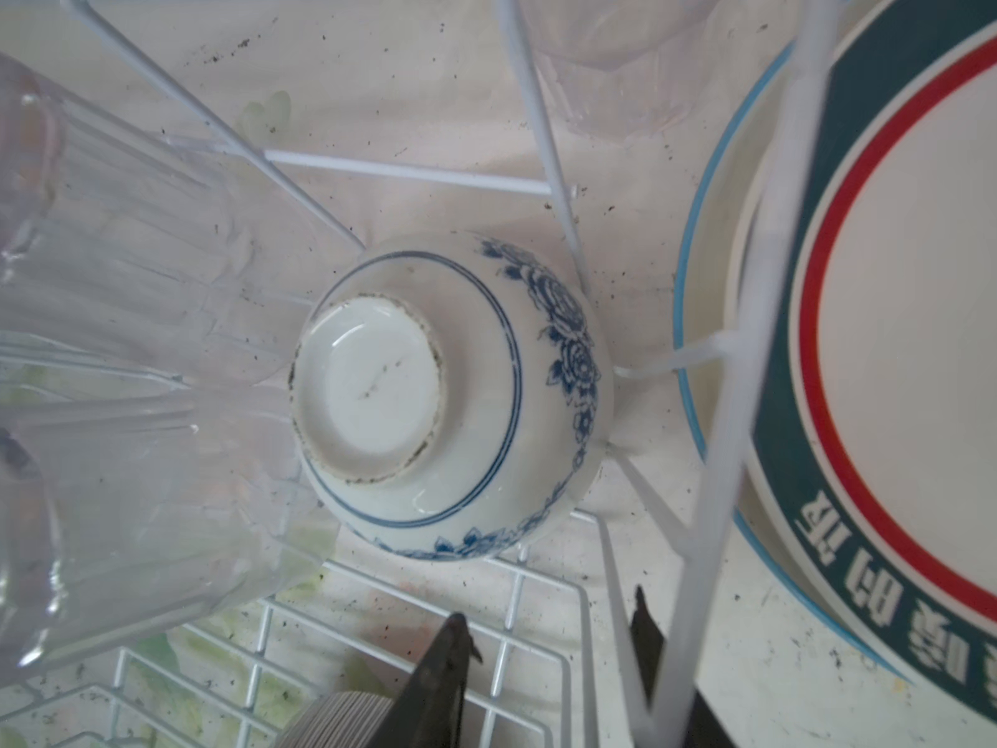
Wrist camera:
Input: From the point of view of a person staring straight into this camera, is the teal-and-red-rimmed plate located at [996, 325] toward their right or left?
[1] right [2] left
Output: 2
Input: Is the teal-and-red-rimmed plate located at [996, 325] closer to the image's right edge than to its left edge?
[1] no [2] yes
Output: 2
